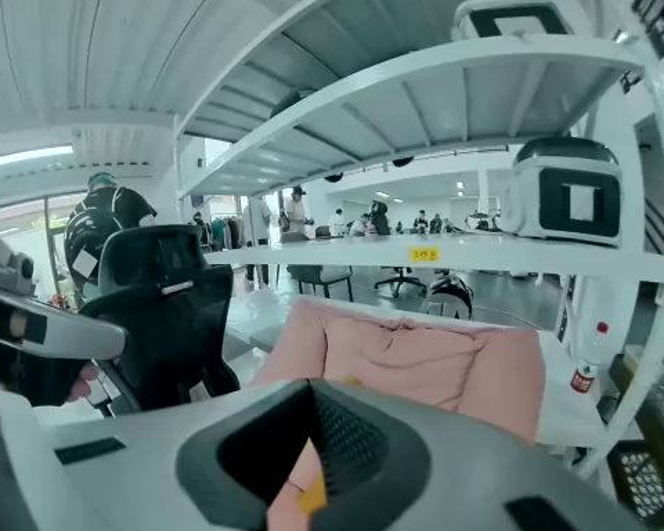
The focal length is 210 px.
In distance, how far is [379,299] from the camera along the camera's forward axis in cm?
238.7

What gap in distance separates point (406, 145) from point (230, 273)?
941mm

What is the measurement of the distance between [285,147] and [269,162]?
18.6 centimetres

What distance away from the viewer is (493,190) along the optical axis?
13.527 ft

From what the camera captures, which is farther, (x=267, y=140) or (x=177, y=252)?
(x=267, y=140)

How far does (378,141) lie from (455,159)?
489.1 centimetres

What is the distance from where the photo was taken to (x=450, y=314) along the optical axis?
1.03m

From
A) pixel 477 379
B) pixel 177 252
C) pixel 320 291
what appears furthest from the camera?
pixel 320 291

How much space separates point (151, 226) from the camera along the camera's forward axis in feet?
1.36

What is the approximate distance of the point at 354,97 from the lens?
460mm

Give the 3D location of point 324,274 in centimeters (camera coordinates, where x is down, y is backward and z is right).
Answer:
(7.2, -168.8, -6.1)

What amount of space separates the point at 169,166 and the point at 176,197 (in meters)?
3.01

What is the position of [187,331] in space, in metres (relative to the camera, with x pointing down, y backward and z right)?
(0.210, -0.564, -0.466)

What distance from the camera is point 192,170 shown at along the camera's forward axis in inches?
155.81

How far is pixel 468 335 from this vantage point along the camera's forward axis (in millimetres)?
405

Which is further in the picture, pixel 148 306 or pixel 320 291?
pixel 320 291

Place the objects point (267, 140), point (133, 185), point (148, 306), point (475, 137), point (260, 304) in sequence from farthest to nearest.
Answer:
1. point (133, 185)
2. point (260, 304)
3. point (475, 137)
4. point (267, 140)
5. point (148, 306)

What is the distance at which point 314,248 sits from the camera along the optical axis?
0.58 m

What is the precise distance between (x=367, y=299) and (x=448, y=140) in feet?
6.16

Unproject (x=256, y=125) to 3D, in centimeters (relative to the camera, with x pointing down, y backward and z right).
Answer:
(-98.8, -125.7, -50.4)

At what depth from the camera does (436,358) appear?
40.4 centimetres

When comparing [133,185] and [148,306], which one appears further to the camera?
[133,185]

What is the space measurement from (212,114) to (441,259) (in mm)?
1403
